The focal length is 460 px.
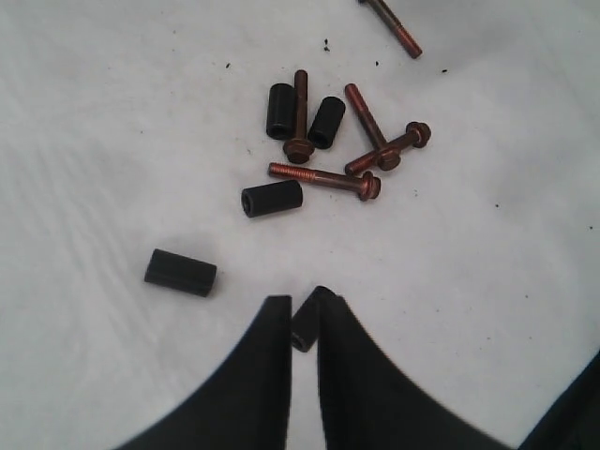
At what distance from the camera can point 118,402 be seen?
217 mm

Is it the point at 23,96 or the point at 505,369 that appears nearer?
the point at 23,96

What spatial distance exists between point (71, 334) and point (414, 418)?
0.659 feet

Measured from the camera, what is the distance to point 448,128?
35.5 cm

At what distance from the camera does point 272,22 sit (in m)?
0.337

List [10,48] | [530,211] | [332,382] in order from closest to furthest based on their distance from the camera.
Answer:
1. [332,382]
2. [10,48]
3. [530,211]

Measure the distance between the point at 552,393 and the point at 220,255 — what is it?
22.7 cm

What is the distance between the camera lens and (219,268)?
256 millimetres

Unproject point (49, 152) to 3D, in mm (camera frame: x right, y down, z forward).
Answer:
(-134, -28, 250)

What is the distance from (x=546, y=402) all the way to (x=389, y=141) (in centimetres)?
19.5

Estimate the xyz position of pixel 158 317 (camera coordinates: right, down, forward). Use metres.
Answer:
(-0.072, 0.057, 0.237)

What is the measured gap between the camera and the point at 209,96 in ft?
0.972

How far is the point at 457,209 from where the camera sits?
1.073 ft

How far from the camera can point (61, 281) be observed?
0.228m

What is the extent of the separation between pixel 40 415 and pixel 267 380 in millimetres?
178

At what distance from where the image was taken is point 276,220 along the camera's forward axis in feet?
0.913

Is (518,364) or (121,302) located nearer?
(121,302)

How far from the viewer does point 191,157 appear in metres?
0.276

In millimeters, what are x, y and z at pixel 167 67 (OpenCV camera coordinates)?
(-84, -87, 294)

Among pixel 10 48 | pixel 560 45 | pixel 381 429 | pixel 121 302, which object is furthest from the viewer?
pixel 560 45

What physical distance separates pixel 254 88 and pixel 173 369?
181 mm

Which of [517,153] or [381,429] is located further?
[517,153]
